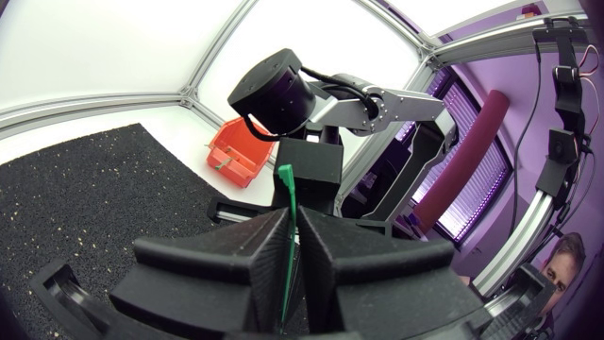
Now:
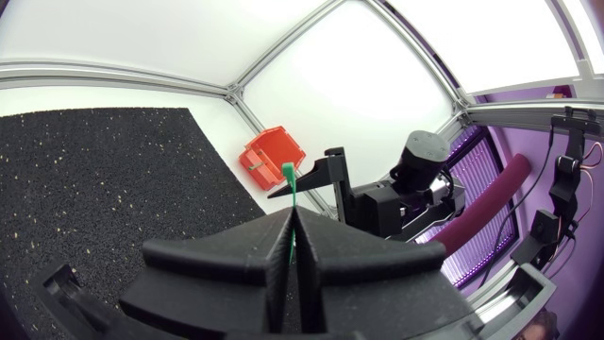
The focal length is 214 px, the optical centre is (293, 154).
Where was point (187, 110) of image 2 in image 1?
[139, 124]
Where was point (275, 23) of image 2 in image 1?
[212, 12]
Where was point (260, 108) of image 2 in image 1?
[217, 104]
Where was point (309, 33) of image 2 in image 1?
[251, 14]
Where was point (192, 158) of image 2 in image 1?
[153, 173]
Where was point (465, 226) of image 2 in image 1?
[459, 171]
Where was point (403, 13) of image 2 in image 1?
out of view
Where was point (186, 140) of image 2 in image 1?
[142, 156]
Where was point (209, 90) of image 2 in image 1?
[159, 99]
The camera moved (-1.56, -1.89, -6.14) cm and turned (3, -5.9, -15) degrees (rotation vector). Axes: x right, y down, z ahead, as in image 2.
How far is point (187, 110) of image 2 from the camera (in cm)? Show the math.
In image 1: (139, 124)
Lens distortion: too large to triangulate
Depth ≈ 54.0 cm
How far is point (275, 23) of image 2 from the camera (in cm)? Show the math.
In image 1: (212, 12)
Lens distortion: too large to triangulate
Depth ≈ 68.7 cm
